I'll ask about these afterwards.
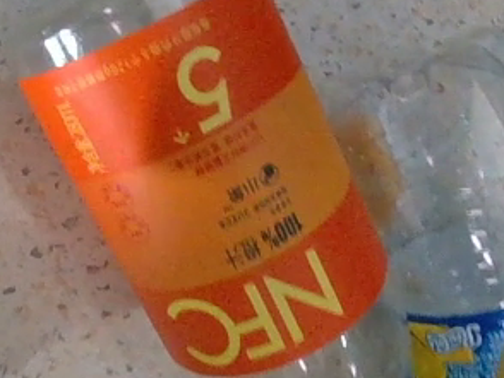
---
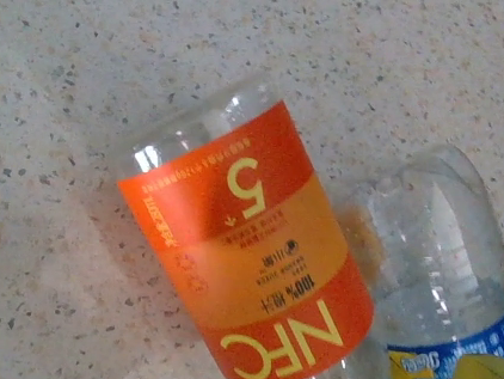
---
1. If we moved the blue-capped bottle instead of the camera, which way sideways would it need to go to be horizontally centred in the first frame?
left
